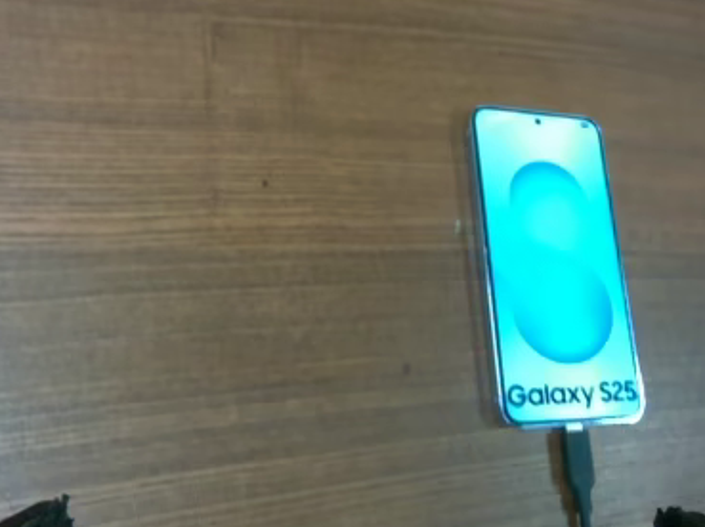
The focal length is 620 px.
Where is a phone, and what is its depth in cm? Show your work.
Location: (570, 382)
Opposite edges: (541, 111), (573, 422)
Apparent size = sqrt((573 - 541)^2 + (422 - 111)^2) = 313 px
Physical size ≈ 14.6 cm
Distance from the camera = focal length * physical size / apparent size = 620 * 14.6 / 313 = 28.9 cm
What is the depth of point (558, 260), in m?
0.278
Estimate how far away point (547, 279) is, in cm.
27.4
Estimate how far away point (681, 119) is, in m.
0.336
